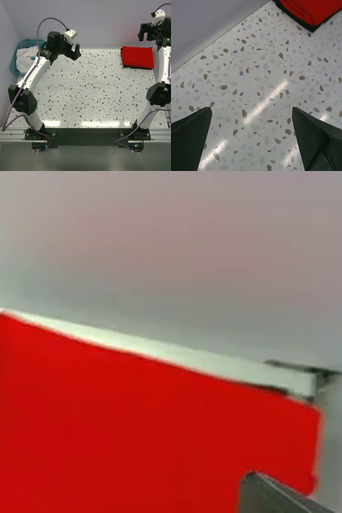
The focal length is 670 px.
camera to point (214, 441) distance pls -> about 19.9 in
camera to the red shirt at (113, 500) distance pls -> about 18.2 in
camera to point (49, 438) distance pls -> about 18.4 in
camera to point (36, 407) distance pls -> about 18.6 in
